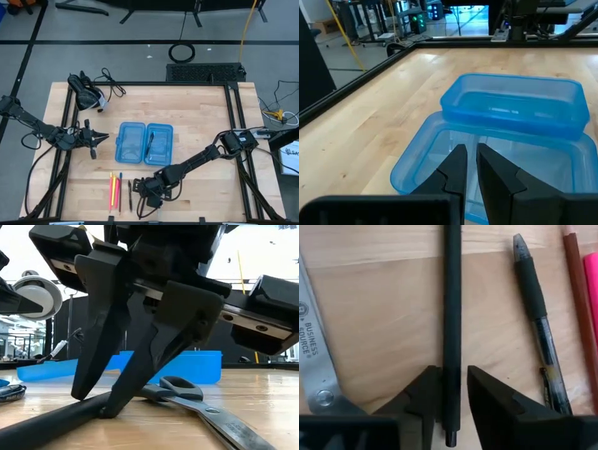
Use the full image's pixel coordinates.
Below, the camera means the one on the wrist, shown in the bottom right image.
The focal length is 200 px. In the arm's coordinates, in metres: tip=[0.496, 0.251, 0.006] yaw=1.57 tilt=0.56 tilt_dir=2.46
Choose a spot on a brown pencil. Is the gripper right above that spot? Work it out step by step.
Brown pencil: pixel (579, 306)
Going straight down, the gripper lands at: (450, 372)
Gap right in the picture: about 0.082 m
Gap up in the picture: about 0.039 m
Picture right, in the arm's axes = (cos(yaw), sin(yaw)) = (cos(1.57), sin(1.57)) = (0.001, 1.000)
Picture up, in the arm's axes = (-sin(yaw), cos(yaw)) = (-1.000, 0.001)
Move = gap right * picture right + gap up * picture up = 0.082 * (0.001, 1.000) + 0.039 * (-1.000, 0.001) = (-0.039, 0.082) m
Goal = tip + move = (0.496, 0.251) + (-0.039, 0.082) = (0.457, 0.333) m
Length of the move = sqrt((-0.039)^2 + 0.082^2) = 0.091 m
Lined up (within 0.02 m)? 0.091 >= 0.02, so no
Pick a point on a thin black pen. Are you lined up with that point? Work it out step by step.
Thin black pen: pixel (452, 319)
Going straight down, the gripper lands at: (450, 372)
Gap right in the picture: about -0.008 m
Gap up in the picture: about 0.025 m
Picture right, in the arm's axes = (cos(yaw), sin(yaw)) = (cos(1.57), sin(1.57)) = (0.001, 1.000)
Picture up, in the arm's axes = (-sin(yaw), cos(yaw)) = (-1.000, 0.001)
Move = gap right * picture right + gap up * picture up = -0.008 * (0.001, 1.000) + 0.025 * (-1.000, 0.001) = (-0.025, -0.008) m
Goal = tip + move = (0.496, 0.251) + (-0.025, -0.008) = (0.471, 0.243) m
Length of the move = sqrt((-0.025)^2 + (-0.008)^2) = 0.026 m
Lined up (within 0.02 m)? 0.026 >= 0.02, so no
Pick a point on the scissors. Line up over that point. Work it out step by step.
Scissors: pixel (302, 337)
Going straight down, the gripper lands at: (450, 372)
Gap right in the picture: about -0.067 m
Gap up in the picture: about 0.015 m
Picture right, in the arm's axes = (cos(yaw), sin(yaw)) = (cos(1.57), sin(1.57)) = (0.001, 1.000)
Picture up, in the arm's axes = (-sin(yaw), cos(yaw)) = (-1.000, 0.001)
Move = gap right * picture right + gap up * picture up = -0.067 * (0.001, 1.000) + 0.015 * (-1.000, 0.001) = (-0.015, -0.067) m
Goal = tip + move = (0.496, 0.251) + (-0.015, -0.067) = (0.481, 0.184) m
Length of the move = sqrt((-0.015)^2 + (-0.067)^2) = 0.069 m
Already lined up (within 0.02 m)? 0.069 >= 0.02, so no
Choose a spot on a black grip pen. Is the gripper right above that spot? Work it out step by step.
Black grip pen: pixel (537, 319)
Going straight down, the gripper lands at: (450, 372)
Gap right in the picture: about 0.045 m
Gap up in the picture: about 0.029 m
Picture right, in the arm's axes = (cos(yaw), sin(yaw)) = (cos(1.57), sin(1.57)) = (0.001, 1.000)
Picture up, in the arm's axes = (-sin(yaw), cos(yaw)) = (-1.000, 0.001)
Move = gap right * picture right + gap up * picture up = 0.045 * (0.001, 1.000) + 0.029 * (-1.000, 0.001) = (-0.029, 0.045) m
Goal = tip + move = (0.496, 0.251) + (-0.029, 0.045) = (0.467, 0.296) m
Length of the move = sqrt((-0.029)^2 + 0.045^2) = 0.054 m
Lined up (within 0.02 m)? 0.054 >= 0.02, so no
